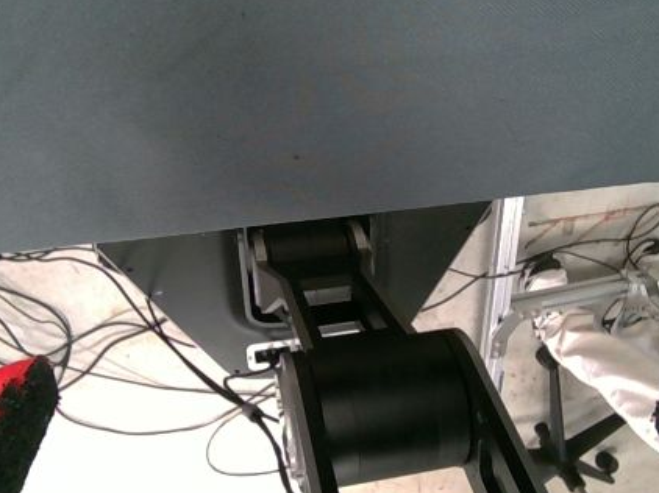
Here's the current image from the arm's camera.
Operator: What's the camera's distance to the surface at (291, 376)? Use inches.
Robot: Approximately 20.2 in
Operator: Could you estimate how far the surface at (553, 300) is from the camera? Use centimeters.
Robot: Approximately 145.5 cm
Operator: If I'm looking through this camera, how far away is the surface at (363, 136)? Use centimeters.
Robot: Approximately 21.4 cm
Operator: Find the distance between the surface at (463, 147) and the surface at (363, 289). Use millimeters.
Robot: Approximately 550 mm
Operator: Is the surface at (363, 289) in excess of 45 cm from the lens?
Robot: Yes
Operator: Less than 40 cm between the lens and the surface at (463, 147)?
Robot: Yes
